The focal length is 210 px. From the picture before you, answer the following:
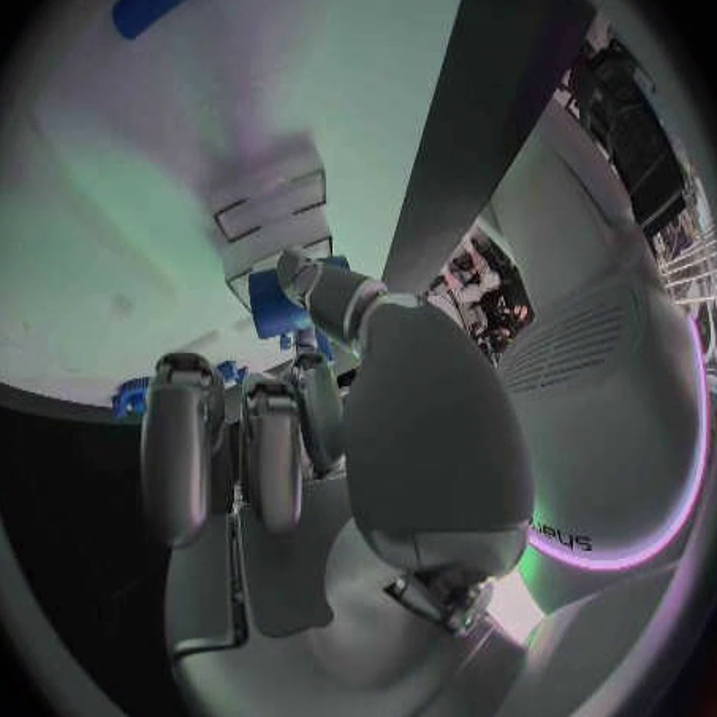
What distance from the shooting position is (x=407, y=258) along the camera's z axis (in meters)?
0.235

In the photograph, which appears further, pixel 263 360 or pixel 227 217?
pixel 263 360

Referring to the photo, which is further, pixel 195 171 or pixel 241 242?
pixel 241 242

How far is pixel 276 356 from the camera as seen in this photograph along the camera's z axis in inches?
11.69

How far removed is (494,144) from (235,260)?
20.8 centimetres

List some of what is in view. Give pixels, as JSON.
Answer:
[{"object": "board", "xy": [162, 163]}]

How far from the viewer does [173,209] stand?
0.227 ft

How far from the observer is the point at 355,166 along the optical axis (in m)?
0.105

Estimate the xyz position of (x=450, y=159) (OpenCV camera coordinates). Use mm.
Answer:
(70, -118, 124)

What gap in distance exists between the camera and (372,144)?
0.314 ft

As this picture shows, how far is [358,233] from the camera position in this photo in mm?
158

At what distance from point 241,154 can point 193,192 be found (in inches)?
1.08

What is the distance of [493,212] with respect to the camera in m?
0.264

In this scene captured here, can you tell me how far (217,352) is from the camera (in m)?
0.199

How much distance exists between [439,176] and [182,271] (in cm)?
19.2

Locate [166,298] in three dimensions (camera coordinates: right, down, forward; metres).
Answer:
(-0.132, -0.033, 0.108)

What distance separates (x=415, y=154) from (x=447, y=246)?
15.7cm

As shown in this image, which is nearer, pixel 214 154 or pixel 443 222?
pixel 214 154
